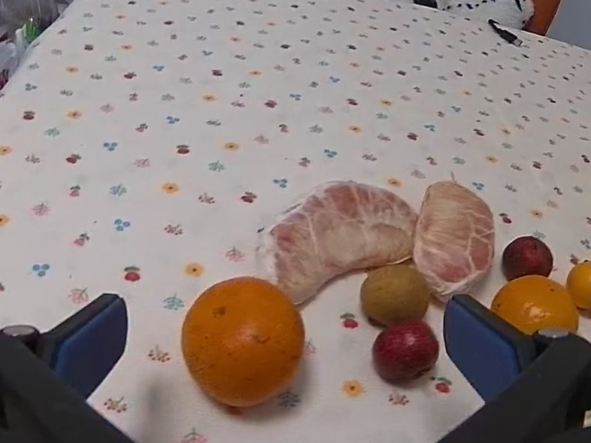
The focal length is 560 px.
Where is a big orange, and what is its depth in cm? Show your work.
Pixel: (243, 341)
Edge pixels: (197, 297), (287, 386)
Span in the image = sqrt((287 - 197)^2 + (386 - 297)^2) = 127 px
True span ≈ 4.1 cm
Depth = focal length * true span / span in the image = 560 * 4.1 / 127 = 18.1 cm
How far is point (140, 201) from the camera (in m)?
0.251
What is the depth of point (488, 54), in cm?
48.4
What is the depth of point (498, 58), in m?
0.486
